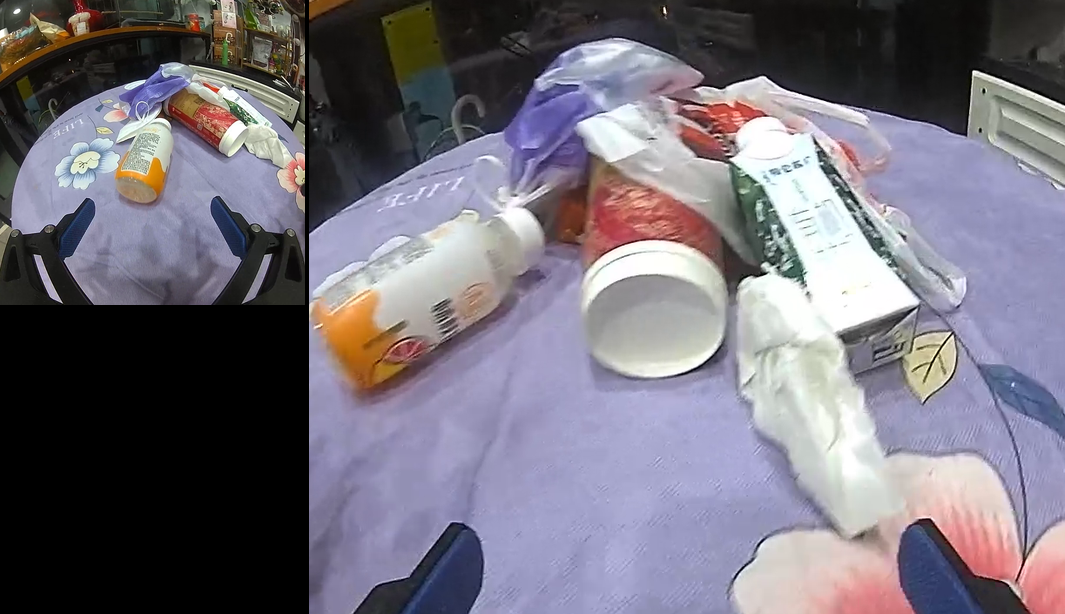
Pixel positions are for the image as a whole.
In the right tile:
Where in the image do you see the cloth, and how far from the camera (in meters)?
[603, 511], 0.189 meters

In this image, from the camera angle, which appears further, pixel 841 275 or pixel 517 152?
pixel 517 152

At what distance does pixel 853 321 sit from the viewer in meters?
0.197

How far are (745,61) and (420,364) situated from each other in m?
1.830

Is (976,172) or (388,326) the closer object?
(388,326)

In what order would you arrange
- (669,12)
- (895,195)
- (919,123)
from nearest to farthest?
(895,195)
(919,123)
(669,12)

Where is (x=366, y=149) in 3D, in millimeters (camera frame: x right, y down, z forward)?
(-669, -353, 950)

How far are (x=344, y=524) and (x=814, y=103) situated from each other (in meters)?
0.349

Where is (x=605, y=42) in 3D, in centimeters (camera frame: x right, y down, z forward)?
(-4.8, -16.2, 29.5)

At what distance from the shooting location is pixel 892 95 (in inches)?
60.80

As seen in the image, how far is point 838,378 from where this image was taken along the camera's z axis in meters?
0.172

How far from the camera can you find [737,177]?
0.259 m

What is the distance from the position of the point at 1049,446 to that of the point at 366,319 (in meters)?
0.325

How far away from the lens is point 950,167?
0.411 m

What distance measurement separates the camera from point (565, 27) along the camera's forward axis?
5.876ft

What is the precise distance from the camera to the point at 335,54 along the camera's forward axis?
83.5 cm

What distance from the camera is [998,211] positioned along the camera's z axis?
0.345 m

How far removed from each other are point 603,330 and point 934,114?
151.1cm
